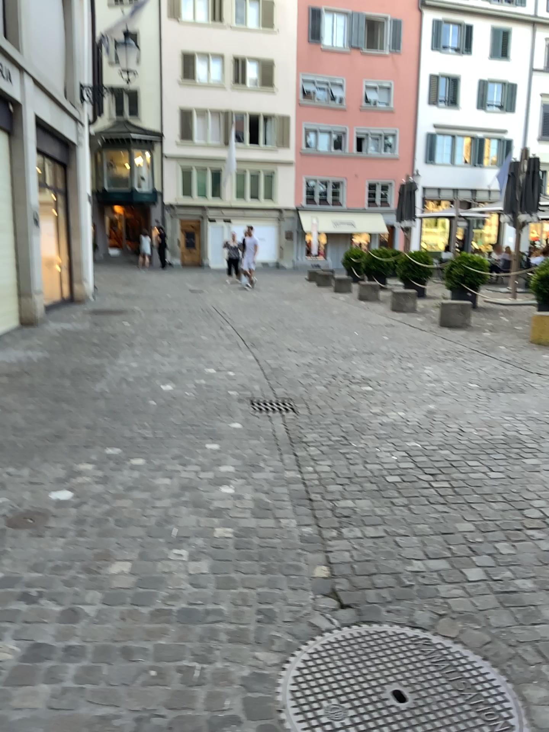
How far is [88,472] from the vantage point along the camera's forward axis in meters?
3.45

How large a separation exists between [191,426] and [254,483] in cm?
111

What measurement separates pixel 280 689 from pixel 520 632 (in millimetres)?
869

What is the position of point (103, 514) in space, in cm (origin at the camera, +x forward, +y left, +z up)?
(292, 82, -76)

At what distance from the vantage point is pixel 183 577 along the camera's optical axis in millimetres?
2398

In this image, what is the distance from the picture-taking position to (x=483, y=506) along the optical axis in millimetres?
3080

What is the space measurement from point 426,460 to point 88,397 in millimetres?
2705

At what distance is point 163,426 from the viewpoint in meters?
4.36

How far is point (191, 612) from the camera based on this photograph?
7.15 ft

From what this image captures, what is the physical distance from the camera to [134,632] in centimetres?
205

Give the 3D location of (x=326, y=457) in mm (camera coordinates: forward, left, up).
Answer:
(3840, -334, -631)

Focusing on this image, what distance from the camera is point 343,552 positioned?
266cm

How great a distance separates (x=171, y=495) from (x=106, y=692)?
4.77ft

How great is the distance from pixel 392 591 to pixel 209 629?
0.73 meters

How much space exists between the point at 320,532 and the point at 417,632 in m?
0.80

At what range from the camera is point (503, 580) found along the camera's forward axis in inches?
94.0

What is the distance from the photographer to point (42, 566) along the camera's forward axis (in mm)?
2441

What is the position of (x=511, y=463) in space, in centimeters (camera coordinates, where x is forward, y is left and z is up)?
(369, -145, -64)
